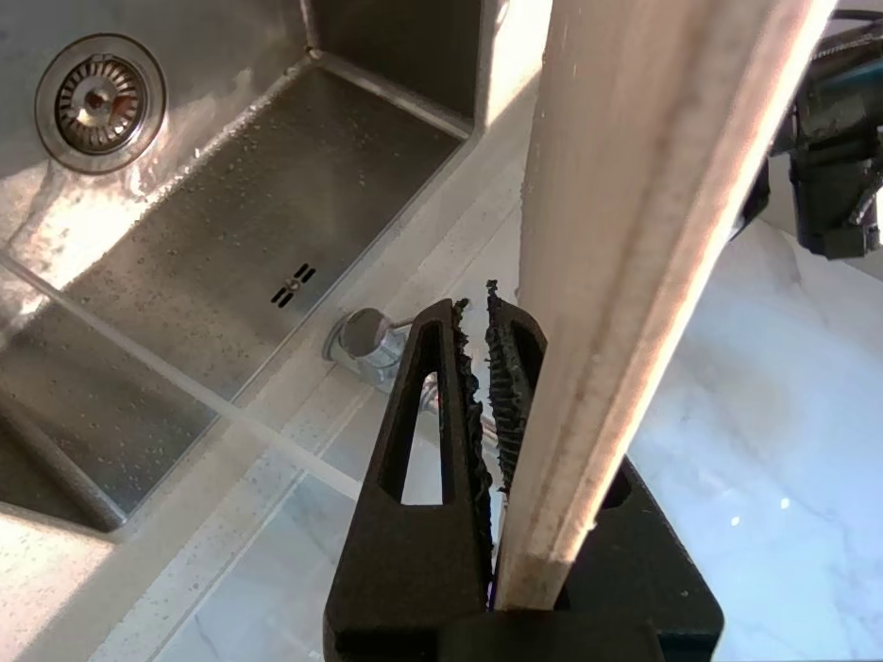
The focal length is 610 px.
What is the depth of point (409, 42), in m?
0.590
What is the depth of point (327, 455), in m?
0.581
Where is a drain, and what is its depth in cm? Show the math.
Location: (98, 107)
Endpoints: (64, 163), (136, 43)
Size in the image = sqrt((136 - 64)**2 + (163 - 43)**2) = 140 px
Actual size ~ 11.3 cm
Depth = focal length * actual size / size in the image = 610 * 11.3 / 140 = 49.2 cm
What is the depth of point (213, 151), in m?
0.608
